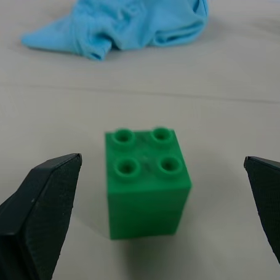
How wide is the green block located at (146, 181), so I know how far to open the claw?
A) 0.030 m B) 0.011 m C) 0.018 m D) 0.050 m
A) 0.030 m
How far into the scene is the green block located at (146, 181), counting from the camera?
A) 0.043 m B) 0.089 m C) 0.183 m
B) 0.089 m
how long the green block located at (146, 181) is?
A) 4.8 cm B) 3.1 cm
A) 4.8 cm
